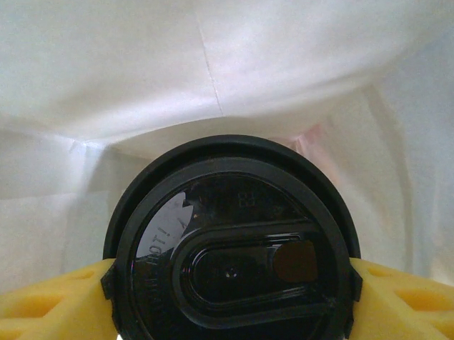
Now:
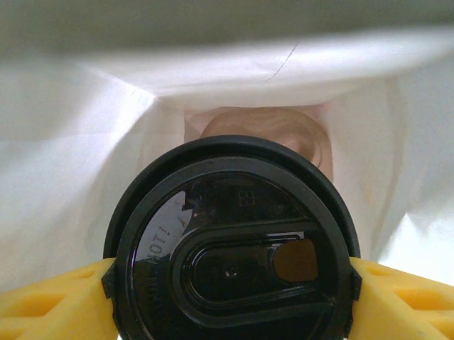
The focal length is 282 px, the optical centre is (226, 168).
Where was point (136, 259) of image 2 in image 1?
moved
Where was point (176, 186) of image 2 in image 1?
moved
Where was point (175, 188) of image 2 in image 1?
moved
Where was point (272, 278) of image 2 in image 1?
moved
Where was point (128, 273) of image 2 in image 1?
on the gripper
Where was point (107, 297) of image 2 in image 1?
on the gripper
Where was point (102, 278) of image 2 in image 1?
on the gripper
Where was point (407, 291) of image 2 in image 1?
on the gripper
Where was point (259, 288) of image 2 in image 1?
moved
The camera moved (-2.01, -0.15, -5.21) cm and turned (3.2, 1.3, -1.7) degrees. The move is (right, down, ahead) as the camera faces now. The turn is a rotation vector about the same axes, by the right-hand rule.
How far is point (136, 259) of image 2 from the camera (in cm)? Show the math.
In image 1: it moved, so can't triangulate
Depth by eye ≈ 8.3 cm
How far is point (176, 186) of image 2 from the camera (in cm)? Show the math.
In image 1: it moved, so can't triangulate
Depth by eye ≈ 8.7 cm
